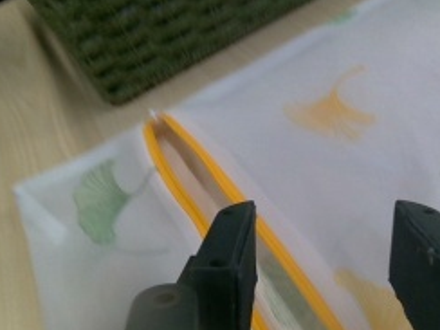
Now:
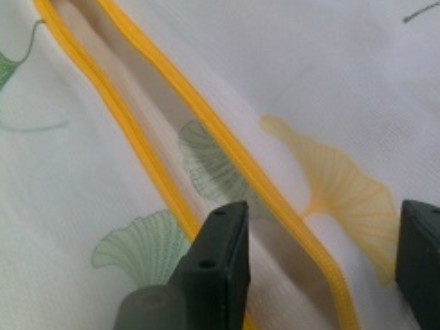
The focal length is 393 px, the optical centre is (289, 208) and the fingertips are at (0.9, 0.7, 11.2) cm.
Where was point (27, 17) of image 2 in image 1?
[143, 161]
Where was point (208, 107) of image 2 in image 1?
[279, 243]
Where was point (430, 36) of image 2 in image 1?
out of view
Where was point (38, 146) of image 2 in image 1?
[145, 268]
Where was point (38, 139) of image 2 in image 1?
[145, 262]
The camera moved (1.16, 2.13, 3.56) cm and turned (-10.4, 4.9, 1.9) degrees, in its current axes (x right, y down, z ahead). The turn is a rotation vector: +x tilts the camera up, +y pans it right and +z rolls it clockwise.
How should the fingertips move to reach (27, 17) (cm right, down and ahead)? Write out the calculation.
In image 1: (143, 161)
Lens distortion: small
Without the rotation = (143, 161) rotated by (10.4, -4.9, -1.9) degrees = (94, 89)
Disparity in y = 89 − 17 = 72 px
Pixels from centre = 89 − 208 = -119 px
Depth = (focal length × move down − pixels from centre × move ahead) ÷ disparity = (393 × 2.13 − (-119) × 3.56) ÷ 72 = (837.09 − (-423.64)) ÷ 72 = 1260.73 ÷ 72 = 17.5 cm
Right of the camera ≈ -11.8 cm
Down from the camera ≈ -8.6 cm
Offset = (right, down, depth) − fingertips = (-11.8, -8.6, 17.5) − (0.9, 0.7, 11.2) = (-12.7, -9.3, 6.3) cm
Between the fingers? no
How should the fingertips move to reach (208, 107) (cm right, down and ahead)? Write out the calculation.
In image 1: (279, 243)
Lens distortion: small
Without the rotation = (279, 243) rotated by (10.4, -4.9, -1.9) degrees = (245, 172)
Disparity in y = 172 − 107 = 65 px
Pixels from centre = 172 − 208 = -36 px
Depth = (focal length × move down − pixels from centre × move ahead) ÷ disparity = (393 × 2.13 − (-36) × 3.56) ÷ 65 = (837.09 − (-128.16)) ÷ 65 = 965.25 ÷ 65 = 14.8 cm
Right of the camera = (x − centre x) × depth ÷ focal length = (208 − 289) × 14.8 ÷ 393 = -3.1 cm
Down from the camera = (y − centre y) × depth ÷ focal length = (107 − 208) × 14.8 ÷ 393 = -3.8 cm
Offset = (right, down, depth) − fingertips = (-3.1, -3.8, 14.8) − (0.9, 0.7, 11.2) = (-4.0, -4.5, 3.6) cm
Between the fingers? no
